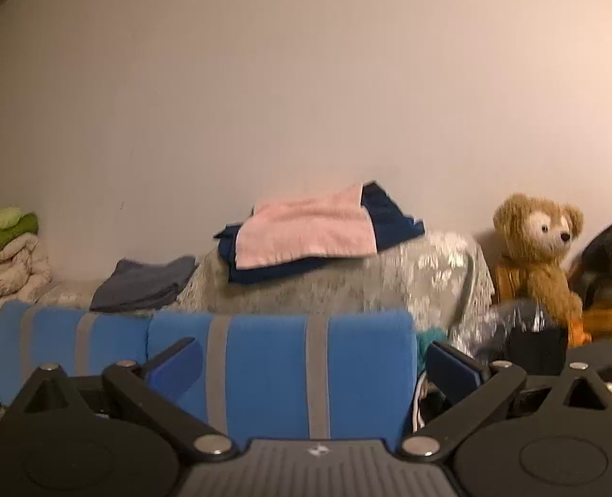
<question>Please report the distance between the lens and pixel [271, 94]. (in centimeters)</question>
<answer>From where the picture was taken, pixel [271, 94] is about 89.6 centimeters away.</answer>
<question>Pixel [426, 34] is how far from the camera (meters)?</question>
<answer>The estimated depth of pixel [426, 34] from the camera is 0.807 meters.</answer>
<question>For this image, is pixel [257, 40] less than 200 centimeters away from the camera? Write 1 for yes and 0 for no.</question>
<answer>1</answer>
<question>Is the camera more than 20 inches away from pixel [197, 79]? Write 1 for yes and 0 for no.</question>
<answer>1</answer>
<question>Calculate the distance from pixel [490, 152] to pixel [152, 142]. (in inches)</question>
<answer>Going straight from pixel [490, 152] to pixel [152, 142] covers 38.2 inches.</answer>
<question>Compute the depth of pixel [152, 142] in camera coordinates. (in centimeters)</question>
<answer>Seen from the camera, pixel [152, 142] lies at a depth of 95.7 centimeters.</answer>
